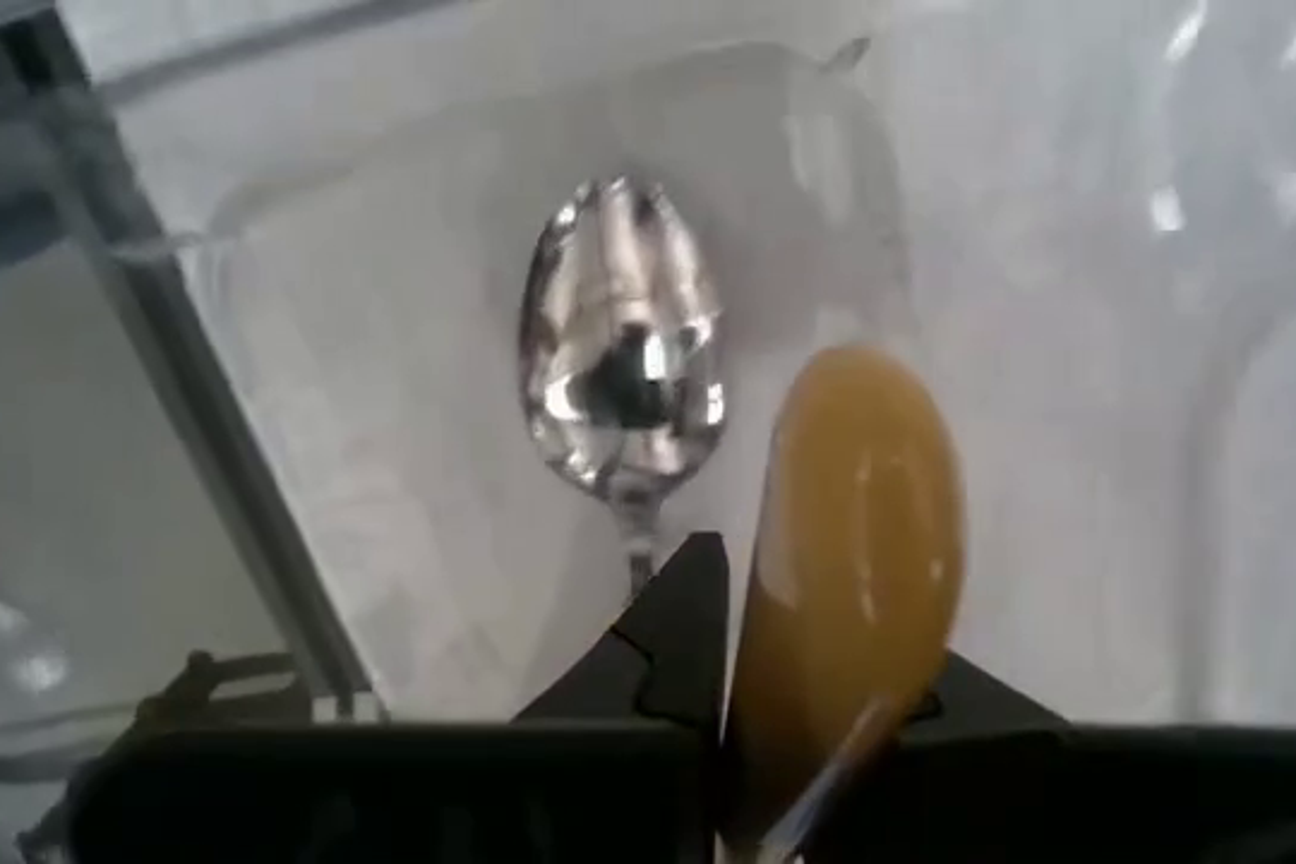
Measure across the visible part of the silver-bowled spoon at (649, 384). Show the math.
Actual size ≈ 4.0 cm
Edge pixels: (522, 393), (721, 379)
Size in the image = √((721 − 522)² + (393 − 379)²) = 199 px
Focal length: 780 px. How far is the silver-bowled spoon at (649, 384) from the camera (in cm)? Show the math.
Depth = focal length × actual size / size in the image = 780 × 4.0 / 199 = 15.7 cm
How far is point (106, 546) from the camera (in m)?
0.20
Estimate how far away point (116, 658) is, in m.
0.21
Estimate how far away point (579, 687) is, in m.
0.06
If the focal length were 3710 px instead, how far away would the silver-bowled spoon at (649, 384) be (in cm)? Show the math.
Depth = focal length × actual size / size in the image = 3710 × 4.0 / 199 = 74.6 cm
